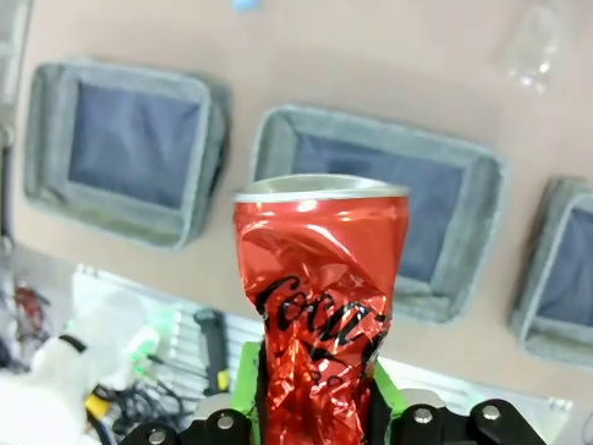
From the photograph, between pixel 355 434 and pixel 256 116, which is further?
pixel 256 116

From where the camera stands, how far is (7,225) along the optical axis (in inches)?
70.76

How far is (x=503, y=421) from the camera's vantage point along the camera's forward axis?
3.76 inches

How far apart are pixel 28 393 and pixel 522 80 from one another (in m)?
0.773

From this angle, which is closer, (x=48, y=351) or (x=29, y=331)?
(x=48, y=351)

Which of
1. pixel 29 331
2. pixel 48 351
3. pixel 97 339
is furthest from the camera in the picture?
pixel 29 331

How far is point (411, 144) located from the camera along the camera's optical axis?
0.540m

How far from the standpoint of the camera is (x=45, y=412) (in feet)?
1.649

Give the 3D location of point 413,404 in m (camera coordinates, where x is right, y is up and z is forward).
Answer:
(0.030, -0.046, 0.106)

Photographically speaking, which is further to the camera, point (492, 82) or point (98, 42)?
point (98, 42)

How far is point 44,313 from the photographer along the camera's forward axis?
186.7 cm

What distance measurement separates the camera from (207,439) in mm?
98

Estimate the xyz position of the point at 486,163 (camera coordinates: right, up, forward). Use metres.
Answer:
(0.230, 0.074, 0.509)

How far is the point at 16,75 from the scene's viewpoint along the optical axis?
1596 millimetres

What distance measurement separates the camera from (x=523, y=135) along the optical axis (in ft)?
1.696

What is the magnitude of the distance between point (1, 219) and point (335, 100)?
5.987ft

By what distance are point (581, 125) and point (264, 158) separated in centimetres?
41.7

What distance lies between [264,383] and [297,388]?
10mm

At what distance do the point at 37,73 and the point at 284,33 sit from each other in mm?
349

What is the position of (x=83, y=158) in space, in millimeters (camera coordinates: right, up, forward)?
(-327, 103, 636)

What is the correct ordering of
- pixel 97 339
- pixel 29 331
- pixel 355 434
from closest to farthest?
pixel 355 434 < pixel 97 339 < pixel 29 331

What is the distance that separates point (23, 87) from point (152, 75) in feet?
1.015

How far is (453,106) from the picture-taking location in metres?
0.528
